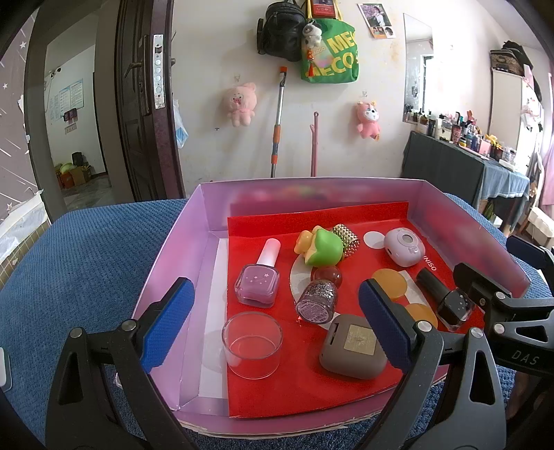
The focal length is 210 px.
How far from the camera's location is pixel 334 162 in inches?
50.74

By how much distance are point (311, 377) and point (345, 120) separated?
1.32 meters

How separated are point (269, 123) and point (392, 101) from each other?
0.85 meters

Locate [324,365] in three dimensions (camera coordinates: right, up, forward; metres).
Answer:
(0.034, -0.097, 0.117)

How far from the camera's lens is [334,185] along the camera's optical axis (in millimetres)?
250

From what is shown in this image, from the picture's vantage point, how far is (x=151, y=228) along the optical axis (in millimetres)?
278

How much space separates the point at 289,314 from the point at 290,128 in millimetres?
1154

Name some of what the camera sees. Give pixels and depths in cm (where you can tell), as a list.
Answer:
- brown rounded case [353,346]: 12.0 cm
- desk [87,260]
- glitter nail polish bottle [317,299]: 15.0 cm
- studded gold cylinder [346,239]: 21.9 cm
- clear glass cup [251,343]
- shallow pink box [208,215]: 25.5 cm

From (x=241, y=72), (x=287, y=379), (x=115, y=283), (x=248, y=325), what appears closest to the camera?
(x=287, y=379)

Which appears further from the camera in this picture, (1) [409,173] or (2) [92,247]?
(1) [409,173]

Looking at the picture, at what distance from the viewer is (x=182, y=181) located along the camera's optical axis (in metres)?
0.63

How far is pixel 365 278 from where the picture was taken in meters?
0.20

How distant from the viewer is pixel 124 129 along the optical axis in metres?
0.81

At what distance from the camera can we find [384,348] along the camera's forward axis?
7.1 centimetres

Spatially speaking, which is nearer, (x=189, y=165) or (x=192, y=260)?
(x=192, y=260)

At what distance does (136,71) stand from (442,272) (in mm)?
885

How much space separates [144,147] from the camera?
2.049 feet

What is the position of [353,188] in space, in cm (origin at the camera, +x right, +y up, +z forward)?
(9.8, 4.1, 25.4)
